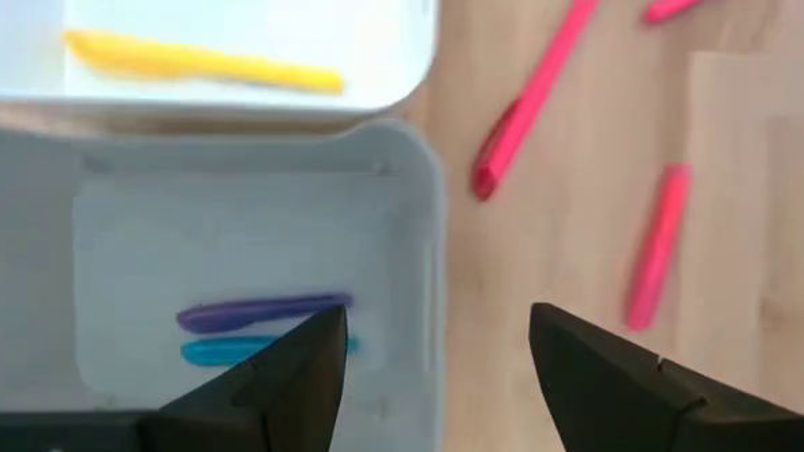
If the gripper moves left in the camera's view, relative to the blue marker located at (228,351) is it heading toward it or away from it? Toward it.
If horizontal pixel positions are counted from the image's right edge, is the blue marker located at (228,351)'s value larger or smaller than the gripper's? Larger.
